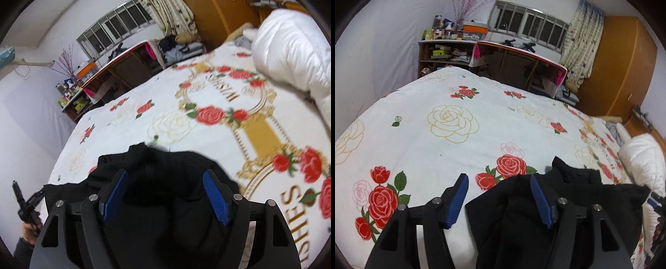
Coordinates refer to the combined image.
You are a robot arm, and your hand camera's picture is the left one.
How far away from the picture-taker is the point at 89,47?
1.259 metres

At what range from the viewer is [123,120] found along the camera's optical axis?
0.647 metres

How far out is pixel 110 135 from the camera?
60.9 cm

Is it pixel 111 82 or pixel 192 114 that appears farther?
pixel 111 82

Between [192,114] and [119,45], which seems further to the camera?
[119,45]

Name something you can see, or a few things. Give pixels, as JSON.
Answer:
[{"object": "white duvet", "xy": [294, 48]}]

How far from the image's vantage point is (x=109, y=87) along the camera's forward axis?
1408 millimetres

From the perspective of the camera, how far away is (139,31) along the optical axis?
1.188 m

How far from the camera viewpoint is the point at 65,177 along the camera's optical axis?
0.555m

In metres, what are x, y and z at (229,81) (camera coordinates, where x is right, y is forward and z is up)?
(0.274, 0.451, 0.242)

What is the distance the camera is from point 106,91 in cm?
135.5

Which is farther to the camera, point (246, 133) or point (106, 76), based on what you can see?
point (106, 76)

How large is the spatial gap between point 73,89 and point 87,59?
1.641 ft

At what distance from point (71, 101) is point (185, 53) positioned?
1541 mm

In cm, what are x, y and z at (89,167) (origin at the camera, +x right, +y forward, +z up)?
(-35.8, 51.7, -13.7)

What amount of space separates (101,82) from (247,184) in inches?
62.92

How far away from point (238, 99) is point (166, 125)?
274 mm

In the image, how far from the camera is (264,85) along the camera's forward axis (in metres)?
0.344
